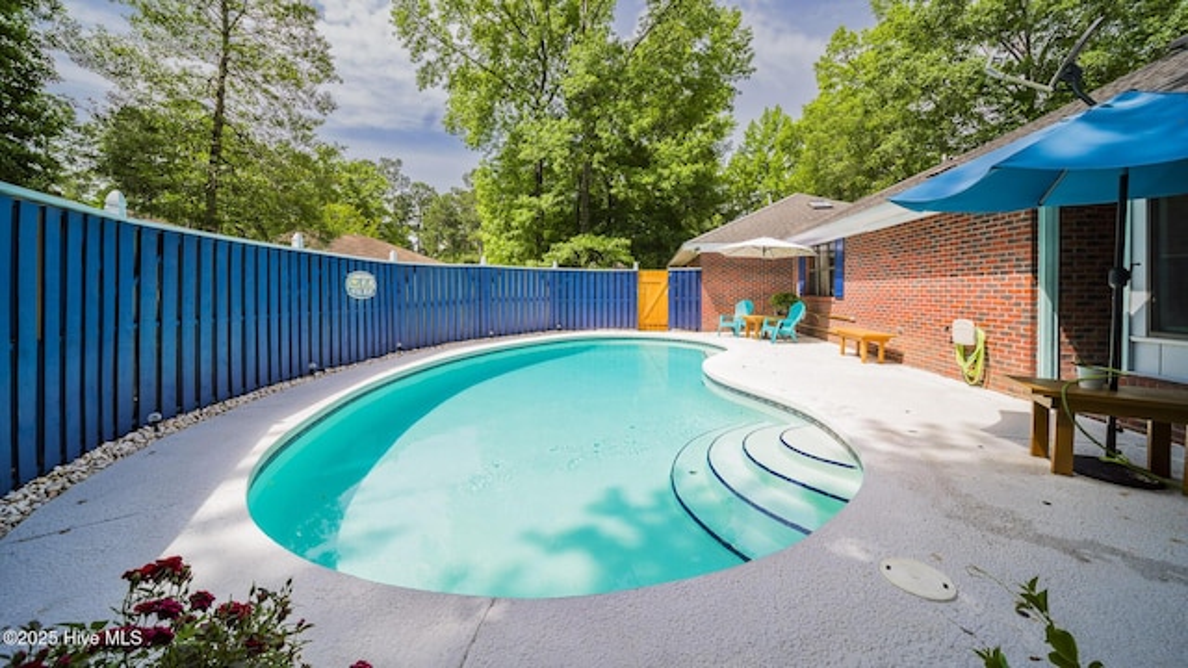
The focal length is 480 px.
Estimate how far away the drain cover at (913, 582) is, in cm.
201.4
